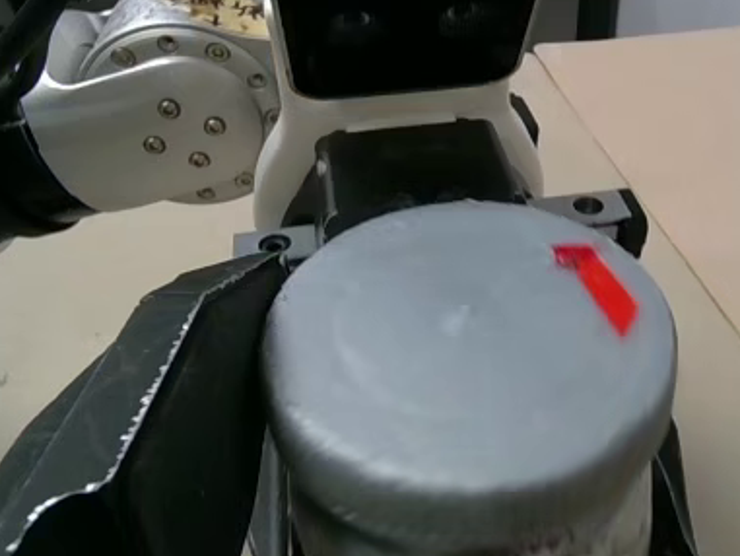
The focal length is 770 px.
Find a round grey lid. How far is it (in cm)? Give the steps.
Position in the image: (463, 339)
Opposite edges: (265, 375), (672, 375)
Apparent span = 672 − 265 = 407 px
True span ≈ 4.2 cm
Distance from the camera = focal length × true span ÷ apparent span = 770 × 4.2 ÷ 407 = 7.9 cm
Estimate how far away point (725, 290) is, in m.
0.394
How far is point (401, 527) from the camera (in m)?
0.070
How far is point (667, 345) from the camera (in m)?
0.083
